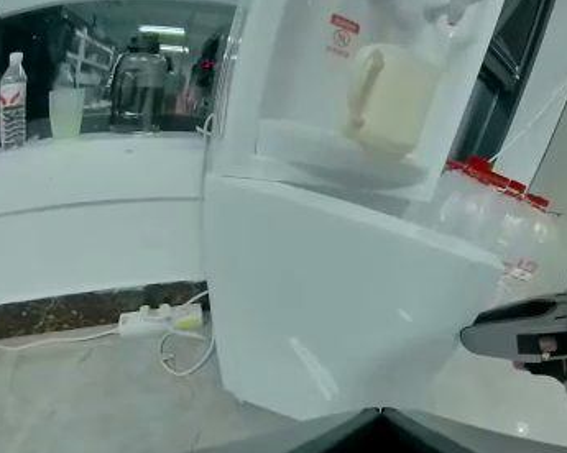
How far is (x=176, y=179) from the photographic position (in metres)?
0.514

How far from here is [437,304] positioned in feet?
0.602

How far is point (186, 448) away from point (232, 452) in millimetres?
406

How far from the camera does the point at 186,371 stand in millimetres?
462

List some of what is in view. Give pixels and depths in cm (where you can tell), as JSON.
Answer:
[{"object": "white water dispenser", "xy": [326, 10]}, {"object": "cream cup", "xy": [388, 102], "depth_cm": 20.9}]

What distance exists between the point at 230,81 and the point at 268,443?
26.1cm

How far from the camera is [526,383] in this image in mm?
357

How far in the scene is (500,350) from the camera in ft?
0.449

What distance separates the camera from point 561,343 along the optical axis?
0.093 meters

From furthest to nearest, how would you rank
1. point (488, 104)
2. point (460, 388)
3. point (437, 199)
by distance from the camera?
point (488, 104), point (437, 199), point (460, 388)

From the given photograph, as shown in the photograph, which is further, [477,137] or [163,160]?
[477,137]

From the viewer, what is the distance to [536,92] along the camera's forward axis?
0.816 m

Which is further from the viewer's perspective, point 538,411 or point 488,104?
point 488,104

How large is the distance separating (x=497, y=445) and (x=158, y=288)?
646 millimetres

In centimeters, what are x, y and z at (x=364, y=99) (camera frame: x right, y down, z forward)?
(6.5, -11.8, 21.5)

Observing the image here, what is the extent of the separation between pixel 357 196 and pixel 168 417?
479 mm

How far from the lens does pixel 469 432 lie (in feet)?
0.162

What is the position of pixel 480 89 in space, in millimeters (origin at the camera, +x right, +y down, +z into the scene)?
(1042, -887, 1110)
